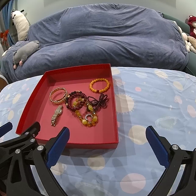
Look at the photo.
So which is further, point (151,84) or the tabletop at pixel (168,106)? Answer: Point (151,84).
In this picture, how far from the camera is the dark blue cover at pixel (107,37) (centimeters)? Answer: 81.3 cm.
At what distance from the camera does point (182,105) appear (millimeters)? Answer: 203 mm.
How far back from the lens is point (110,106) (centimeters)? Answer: 23.8 cm.
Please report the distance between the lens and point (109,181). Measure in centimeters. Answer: 12.2 cm.
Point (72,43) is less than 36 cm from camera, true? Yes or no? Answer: No.
